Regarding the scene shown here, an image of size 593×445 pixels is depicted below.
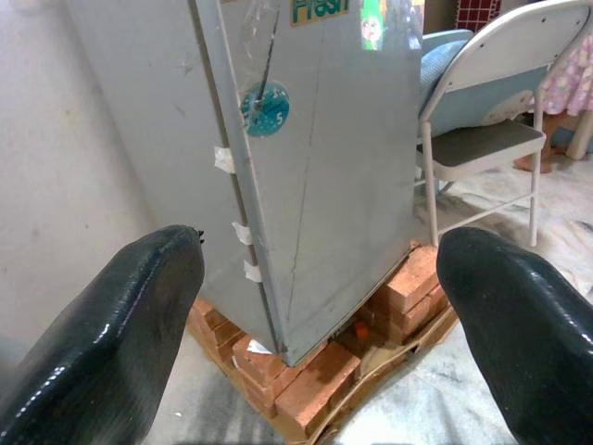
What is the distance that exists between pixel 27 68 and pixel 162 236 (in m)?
0.811

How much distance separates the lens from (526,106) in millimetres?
1106

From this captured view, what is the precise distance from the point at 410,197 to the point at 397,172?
111 millimetres

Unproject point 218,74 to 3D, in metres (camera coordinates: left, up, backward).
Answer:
(0.091, 0.168, -0.426)

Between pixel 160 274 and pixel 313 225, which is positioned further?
pixel 313 225

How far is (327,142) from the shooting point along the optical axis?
0.576 meters

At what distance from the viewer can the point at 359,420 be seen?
84.2 centimetres

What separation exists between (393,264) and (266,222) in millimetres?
479

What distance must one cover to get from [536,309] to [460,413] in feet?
3.041

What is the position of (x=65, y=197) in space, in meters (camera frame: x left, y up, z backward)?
(0.500, 0.054, -0.804)

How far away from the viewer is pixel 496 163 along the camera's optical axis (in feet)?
3.328

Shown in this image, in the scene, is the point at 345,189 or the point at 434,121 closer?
the point at 345,189

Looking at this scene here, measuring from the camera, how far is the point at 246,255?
59.9cm

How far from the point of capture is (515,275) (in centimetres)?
7.4

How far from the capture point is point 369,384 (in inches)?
34.90

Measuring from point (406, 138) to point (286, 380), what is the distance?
589mm

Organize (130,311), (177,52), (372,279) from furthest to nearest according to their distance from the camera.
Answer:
(372,279) > (177,52) > (130,311)

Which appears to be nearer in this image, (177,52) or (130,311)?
(130,311)

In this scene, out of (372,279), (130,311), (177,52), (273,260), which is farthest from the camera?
(372,279)

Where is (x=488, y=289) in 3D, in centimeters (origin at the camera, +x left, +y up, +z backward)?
(-4.1, -1.4, -8.1)

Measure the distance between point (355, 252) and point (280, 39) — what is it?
434mm

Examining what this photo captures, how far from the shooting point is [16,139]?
2.327 feet

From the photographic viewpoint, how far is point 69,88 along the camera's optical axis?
74.1 cm
